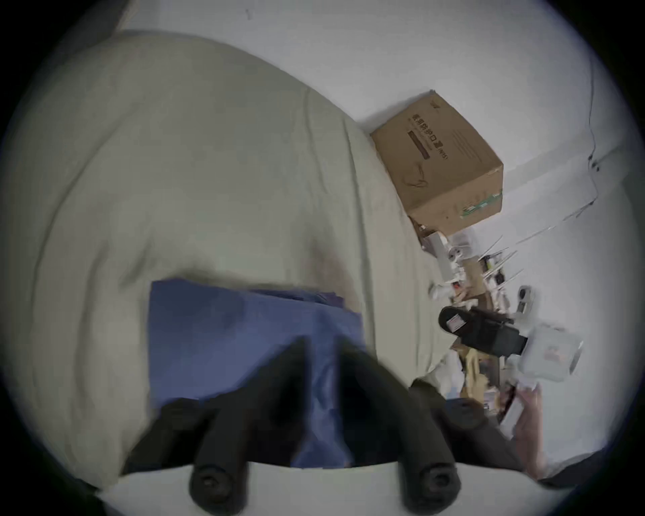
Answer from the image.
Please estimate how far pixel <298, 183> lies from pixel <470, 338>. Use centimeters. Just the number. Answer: 35.6
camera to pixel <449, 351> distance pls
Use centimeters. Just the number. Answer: 58.3
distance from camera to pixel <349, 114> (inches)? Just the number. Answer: 33.1
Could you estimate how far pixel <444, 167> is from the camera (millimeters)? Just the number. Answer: 647
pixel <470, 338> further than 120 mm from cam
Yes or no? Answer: Yes
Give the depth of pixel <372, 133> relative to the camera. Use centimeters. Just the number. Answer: 96.6
